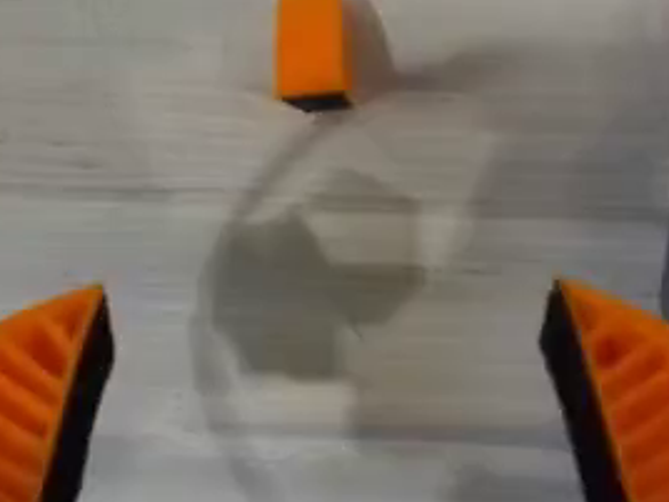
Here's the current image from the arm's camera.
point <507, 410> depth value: 35.5 centimeters
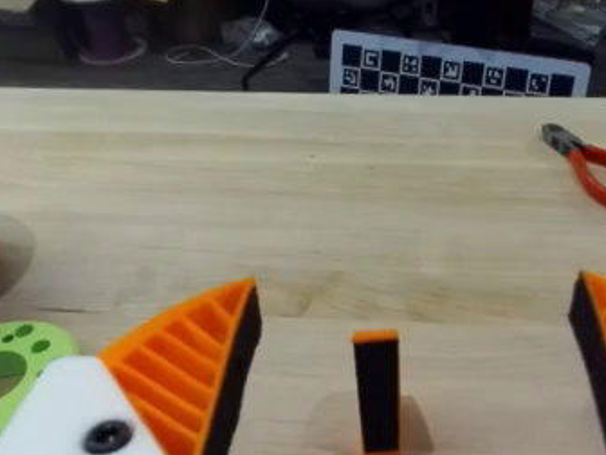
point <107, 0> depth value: 324.8 centimeters
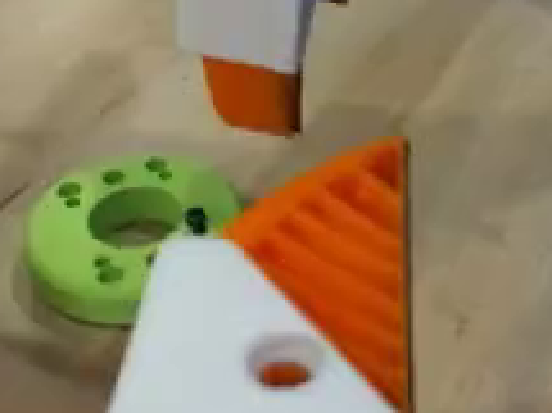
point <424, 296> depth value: 38.7 centimeters
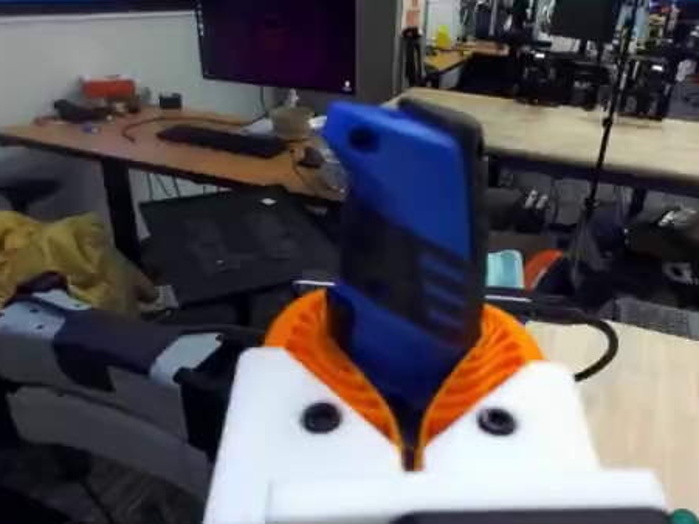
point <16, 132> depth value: 183.2 centimeters
